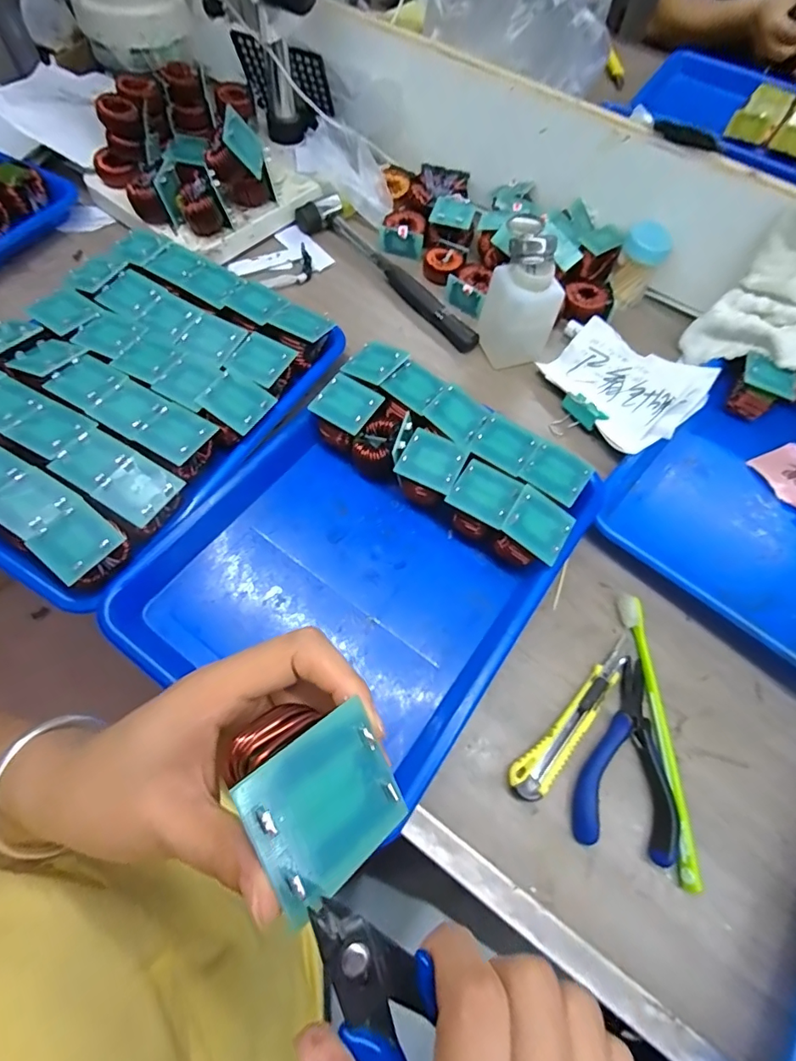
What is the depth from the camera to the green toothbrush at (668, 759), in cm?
34.0
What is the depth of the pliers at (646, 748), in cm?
32.4
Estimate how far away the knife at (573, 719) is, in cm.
33.4
